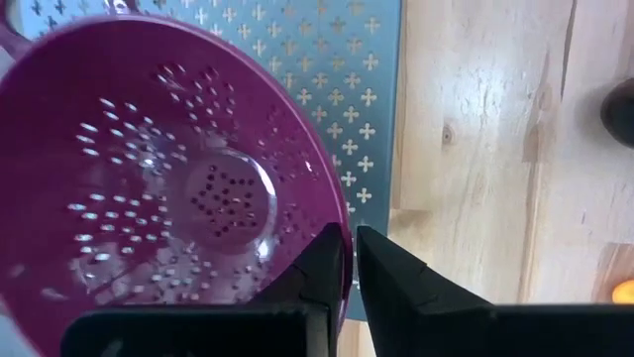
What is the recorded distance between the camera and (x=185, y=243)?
15.9cm

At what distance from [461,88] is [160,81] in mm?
229

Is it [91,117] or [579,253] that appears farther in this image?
[579,253]

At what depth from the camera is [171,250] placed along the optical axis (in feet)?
0.518

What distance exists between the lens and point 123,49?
0.113 metres

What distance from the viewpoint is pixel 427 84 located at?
26.9 centimetres

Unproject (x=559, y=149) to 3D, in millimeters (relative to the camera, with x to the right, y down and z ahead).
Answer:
(192, -26, 255)

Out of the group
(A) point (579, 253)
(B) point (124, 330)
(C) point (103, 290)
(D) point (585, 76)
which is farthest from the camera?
(A) point (579, 253)

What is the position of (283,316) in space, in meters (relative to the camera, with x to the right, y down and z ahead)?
(-0.004, 0.015, 0.035)

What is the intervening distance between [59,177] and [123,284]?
55mm

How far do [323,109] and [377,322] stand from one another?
10.4cm

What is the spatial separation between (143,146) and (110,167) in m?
0.017

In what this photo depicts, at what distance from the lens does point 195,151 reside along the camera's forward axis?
0.152 m

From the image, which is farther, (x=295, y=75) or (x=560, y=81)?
(x=560, y=81)

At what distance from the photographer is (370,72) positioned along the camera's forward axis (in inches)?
5.83

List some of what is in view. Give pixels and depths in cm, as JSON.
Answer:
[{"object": "colander", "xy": [150, 199], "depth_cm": 15.6}]

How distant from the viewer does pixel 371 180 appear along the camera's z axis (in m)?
0.157

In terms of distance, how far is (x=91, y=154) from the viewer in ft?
0.468
